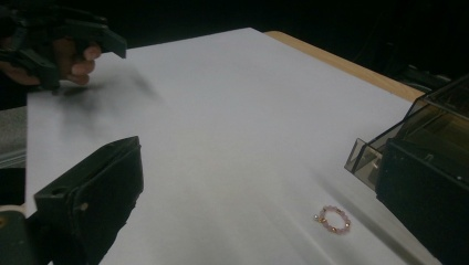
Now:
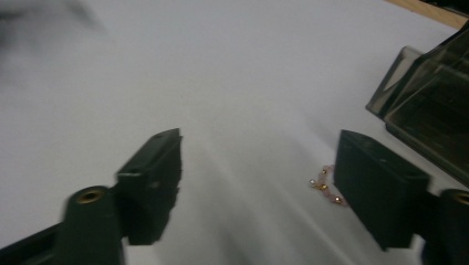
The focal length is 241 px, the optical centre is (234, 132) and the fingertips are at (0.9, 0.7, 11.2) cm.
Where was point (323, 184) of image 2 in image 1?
[323, 219]
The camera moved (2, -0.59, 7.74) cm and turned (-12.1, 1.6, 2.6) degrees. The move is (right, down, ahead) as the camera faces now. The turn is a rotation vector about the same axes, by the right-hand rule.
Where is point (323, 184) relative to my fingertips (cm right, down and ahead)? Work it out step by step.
Same point in image 1: (323, 219)
Lens distortion: small
Corrected for the turn = (323, 219) rotated by (12.1, -1.6, -2.6) degrees = (314, 161)
Parallax in y = 161 - 184 = -23 px
Pixels from centre = 161 - 132 = 29 px
Depth = (focal length * move down - pixels from centre * move ahead) / parallax = (241 * (-0.59) - 29 * 7.74) / (-23) = (-142.19 - 224.46) / (-23) = -366.65 / (-23) = 15.9 cm
Right of the camera = (x - centre x) * depth / focal length = (323 - 234) * 15.9 / 241 = 5.9 cm
Down from the camera = (y - centre y) * depth / focal length = (184 - 132) * 15.9 / 241 = 3.4 cm
Offset = (right, down, depth) - fingertips = (5.9, 3.4, 15.9) - (0.9, 0.7, 11.2) = (5.0, 2.7, 4.7) cm
Between the fingers? no
